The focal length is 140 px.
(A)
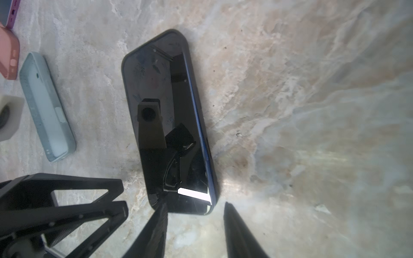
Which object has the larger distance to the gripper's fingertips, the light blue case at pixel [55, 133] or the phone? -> The light blue case
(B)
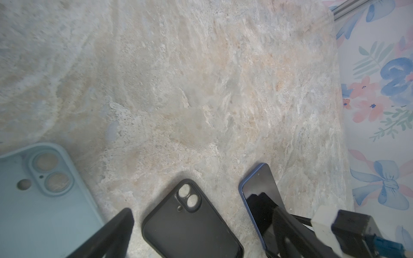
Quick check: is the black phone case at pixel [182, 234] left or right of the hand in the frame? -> Left
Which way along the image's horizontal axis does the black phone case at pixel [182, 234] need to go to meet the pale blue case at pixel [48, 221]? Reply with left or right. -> Left
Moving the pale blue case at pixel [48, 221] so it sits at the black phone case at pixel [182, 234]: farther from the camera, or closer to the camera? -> Farther
